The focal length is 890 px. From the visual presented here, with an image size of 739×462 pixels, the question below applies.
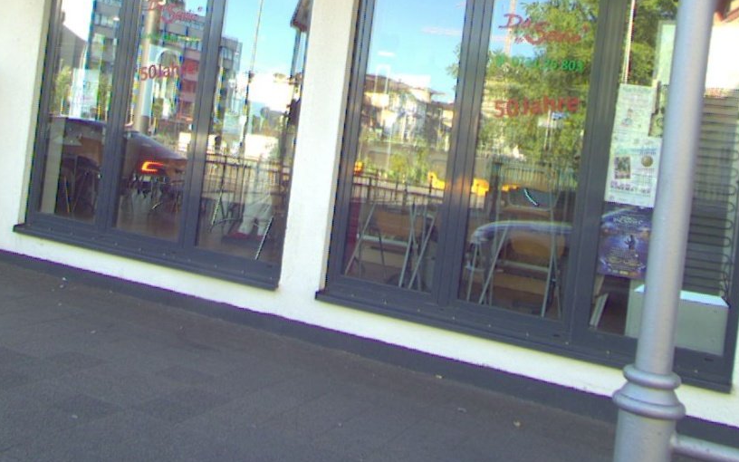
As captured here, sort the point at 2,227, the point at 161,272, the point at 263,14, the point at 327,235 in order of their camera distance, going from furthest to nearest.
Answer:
the point at 263,14, the point at 2,227, the point at 161,272, the point at 327,235

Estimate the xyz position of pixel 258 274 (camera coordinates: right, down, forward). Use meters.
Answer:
(-0.85, 0.32, 6.75)

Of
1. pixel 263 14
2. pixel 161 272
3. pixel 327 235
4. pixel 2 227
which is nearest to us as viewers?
pixel 327 235

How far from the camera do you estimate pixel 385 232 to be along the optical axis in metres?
8.43

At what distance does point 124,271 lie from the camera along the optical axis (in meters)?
7.18

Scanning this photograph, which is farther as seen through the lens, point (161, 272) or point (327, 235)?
point (161, 272)

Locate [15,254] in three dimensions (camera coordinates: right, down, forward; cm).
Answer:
(-313, 20, 766)

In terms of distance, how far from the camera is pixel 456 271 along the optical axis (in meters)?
6.12

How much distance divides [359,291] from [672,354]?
2063 millimetres

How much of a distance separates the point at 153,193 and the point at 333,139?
7.18 m

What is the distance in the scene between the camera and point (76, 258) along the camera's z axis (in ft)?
24.3

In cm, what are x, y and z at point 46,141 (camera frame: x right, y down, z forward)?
(-286, -75, 762)

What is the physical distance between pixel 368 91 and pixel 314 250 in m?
1.18

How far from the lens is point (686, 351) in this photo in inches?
222

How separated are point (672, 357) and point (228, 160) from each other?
605 cm

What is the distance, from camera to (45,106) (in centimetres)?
756

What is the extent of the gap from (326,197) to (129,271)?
185 centimetres

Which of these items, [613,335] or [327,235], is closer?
[613,335]

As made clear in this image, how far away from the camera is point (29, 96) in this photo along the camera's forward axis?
758 centimetres

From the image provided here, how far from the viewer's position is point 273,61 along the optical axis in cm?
1657

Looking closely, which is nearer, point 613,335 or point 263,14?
point 613,335

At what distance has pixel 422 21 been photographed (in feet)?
50.8

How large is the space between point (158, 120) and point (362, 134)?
27.9 feet
